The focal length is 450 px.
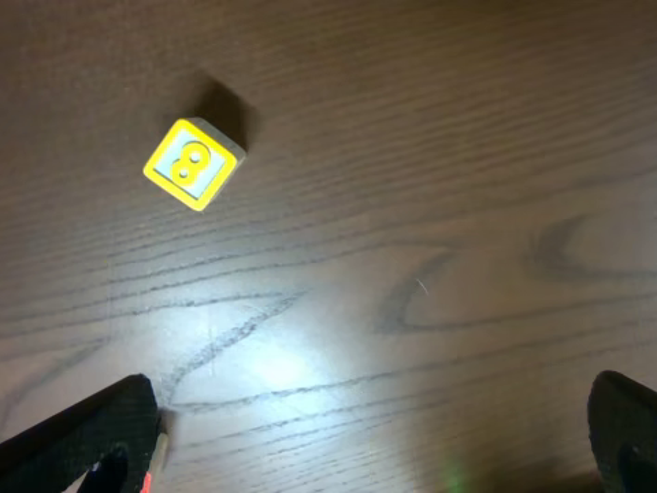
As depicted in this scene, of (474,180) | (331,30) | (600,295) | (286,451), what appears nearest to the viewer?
(331,30)

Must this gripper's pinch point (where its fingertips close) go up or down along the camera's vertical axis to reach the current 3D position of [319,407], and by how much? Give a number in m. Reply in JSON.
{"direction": "down", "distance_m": 0.062}

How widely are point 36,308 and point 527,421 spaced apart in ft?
0.966

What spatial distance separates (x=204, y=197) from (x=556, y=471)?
0.290 m

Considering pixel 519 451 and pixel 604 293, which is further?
pixel 519 451

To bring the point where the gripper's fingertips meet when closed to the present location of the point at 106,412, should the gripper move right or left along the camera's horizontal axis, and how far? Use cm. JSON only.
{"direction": "left", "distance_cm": 4.8}

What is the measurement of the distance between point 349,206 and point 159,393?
0.153 m

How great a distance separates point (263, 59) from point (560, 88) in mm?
150

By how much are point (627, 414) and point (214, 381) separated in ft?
0.739

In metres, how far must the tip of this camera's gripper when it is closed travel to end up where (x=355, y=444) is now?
0.204

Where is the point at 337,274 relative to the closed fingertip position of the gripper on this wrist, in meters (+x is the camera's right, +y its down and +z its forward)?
(-0.002, -0.019, 0.149)

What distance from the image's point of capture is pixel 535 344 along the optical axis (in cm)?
26.1

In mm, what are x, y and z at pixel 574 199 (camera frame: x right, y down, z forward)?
(137, -26, 236)

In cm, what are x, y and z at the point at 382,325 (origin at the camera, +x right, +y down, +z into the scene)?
(3.1, 4.5, 25.4)

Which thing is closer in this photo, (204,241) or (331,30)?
(331,30)

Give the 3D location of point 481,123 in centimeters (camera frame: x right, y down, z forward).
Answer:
(7.9, -6.3, 22.3)

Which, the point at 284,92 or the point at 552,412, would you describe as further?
the point at 552,412

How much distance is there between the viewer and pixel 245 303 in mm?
247

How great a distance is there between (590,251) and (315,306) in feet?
0.531

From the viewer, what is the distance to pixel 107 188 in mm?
227

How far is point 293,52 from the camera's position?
211 millimetres

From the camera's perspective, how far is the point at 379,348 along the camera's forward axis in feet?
0.848

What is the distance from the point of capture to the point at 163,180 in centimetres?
19.6

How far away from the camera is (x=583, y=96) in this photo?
0.220m

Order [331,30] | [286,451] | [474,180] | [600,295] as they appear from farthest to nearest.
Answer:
1. [286,451]
2. [600,295]
3. [474,180]
4. [331,30]

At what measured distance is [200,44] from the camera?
8.22 inches

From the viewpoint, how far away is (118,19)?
0.673ft
